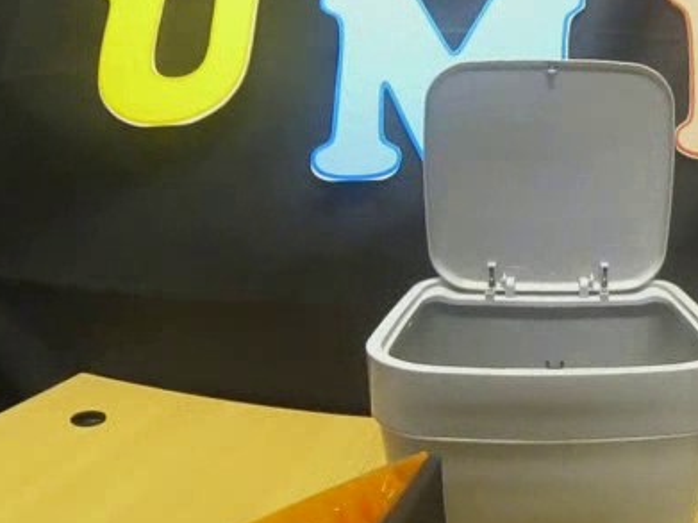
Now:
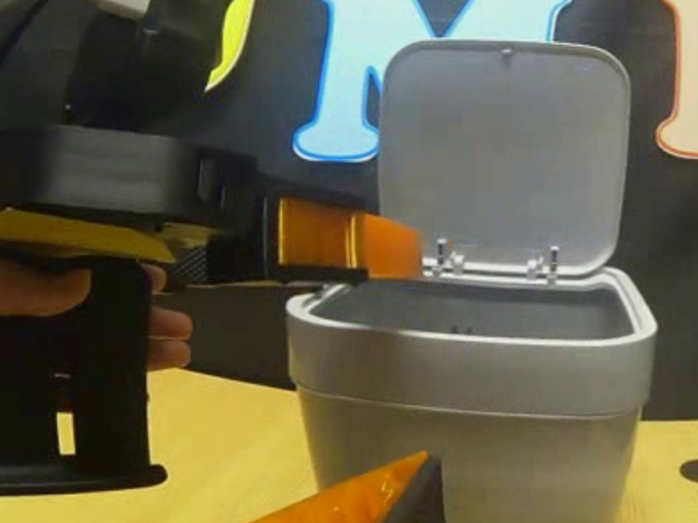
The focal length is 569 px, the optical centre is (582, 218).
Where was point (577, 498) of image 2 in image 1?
[653, 512]
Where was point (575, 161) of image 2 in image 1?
[618, 177]
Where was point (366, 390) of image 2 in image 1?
[453, 427]
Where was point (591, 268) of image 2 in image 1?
[641, 282]
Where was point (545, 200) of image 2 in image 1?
[594, 218]
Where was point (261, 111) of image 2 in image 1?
[274, 131]
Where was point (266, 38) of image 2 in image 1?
[273, 55]
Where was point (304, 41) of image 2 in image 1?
[314, 58]
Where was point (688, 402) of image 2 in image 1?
out of view
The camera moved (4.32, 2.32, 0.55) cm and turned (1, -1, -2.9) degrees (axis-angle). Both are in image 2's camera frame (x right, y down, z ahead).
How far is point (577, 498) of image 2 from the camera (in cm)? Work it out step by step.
Same point in image 1: (653, 512)
Lens distortion: too large to triangulate
Depth by eye ≈ 27.9 cm
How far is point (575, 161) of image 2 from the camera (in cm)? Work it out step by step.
Same point in image 1: (618, 177)
Lens distortion: too large to triangulate
Depth by eye ≈ 44.6 cm
